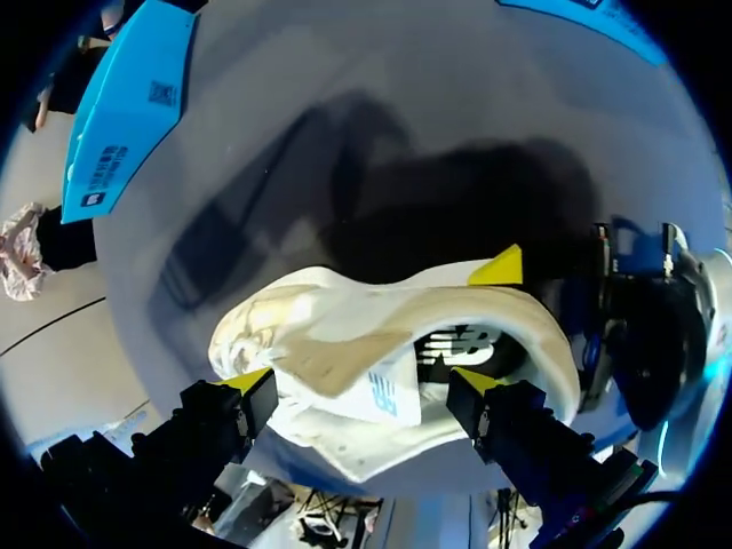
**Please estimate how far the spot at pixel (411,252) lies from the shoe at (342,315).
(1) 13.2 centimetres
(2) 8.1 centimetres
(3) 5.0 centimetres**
2

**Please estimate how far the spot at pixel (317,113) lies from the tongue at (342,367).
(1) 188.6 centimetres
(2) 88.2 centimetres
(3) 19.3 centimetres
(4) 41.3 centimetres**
3

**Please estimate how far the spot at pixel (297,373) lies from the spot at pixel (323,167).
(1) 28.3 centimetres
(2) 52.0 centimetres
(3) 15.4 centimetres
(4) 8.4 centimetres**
3

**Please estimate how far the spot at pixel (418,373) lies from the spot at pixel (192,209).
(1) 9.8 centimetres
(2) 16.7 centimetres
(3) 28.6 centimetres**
3

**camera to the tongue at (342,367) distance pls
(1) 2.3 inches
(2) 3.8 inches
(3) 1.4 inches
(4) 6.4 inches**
2

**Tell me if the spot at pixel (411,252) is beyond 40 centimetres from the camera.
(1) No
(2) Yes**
1

